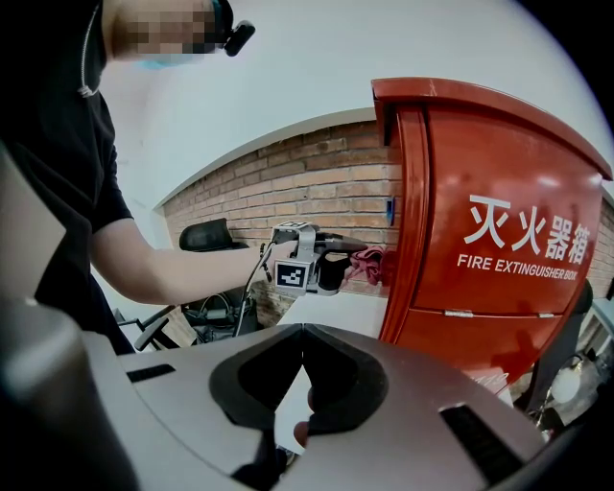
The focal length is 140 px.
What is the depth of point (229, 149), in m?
0.498
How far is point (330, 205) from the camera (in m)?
0.558
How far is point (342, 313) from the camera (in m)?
0.538
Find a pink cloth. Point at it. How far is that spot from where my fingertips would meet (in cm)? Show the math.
Where the fingertips would meet: pixel (296, 318), depth ≈ 10.7 cm
Pink cloth: pixel (367, 260), depth ≈ 24.5 cm
Forward = object depth - fingertip depth = 24.5 - 10.7 = 13.8 cm
Right of the fingertips ≈ 11.8 cm
Down from the fingertips ≈ -3.5 cm
Distance = sqrt(forward^2 + right^2 + down^2) = sqrt(13.8^2 + 11.8^2 + (-3.5)^2) = 18.5 cm
